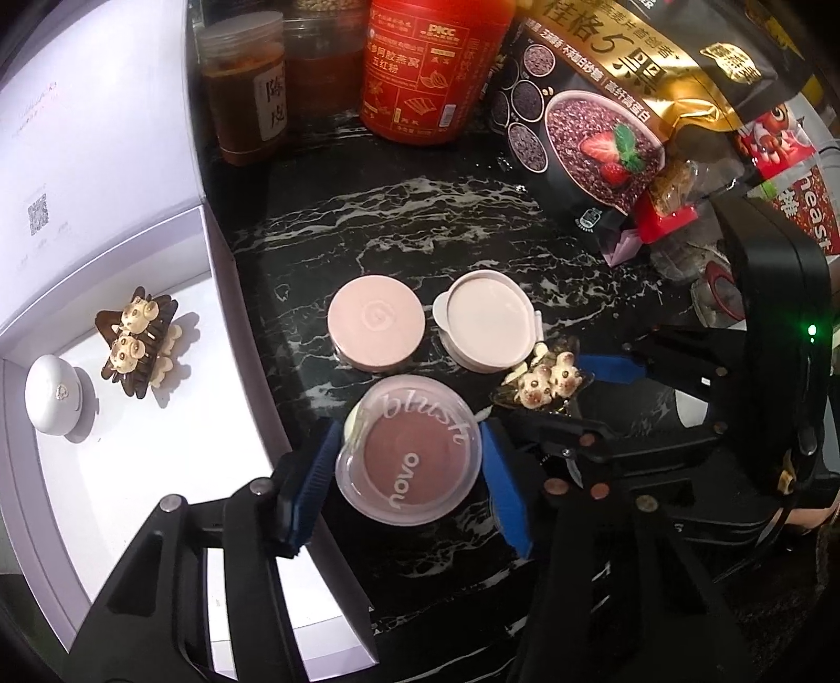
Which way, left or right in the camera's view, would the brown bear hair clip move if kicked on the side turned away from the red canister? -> right
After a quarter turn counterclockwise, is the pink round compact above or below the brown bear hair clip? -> above
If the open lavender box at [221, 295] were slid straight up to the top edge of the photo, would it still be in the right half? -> no
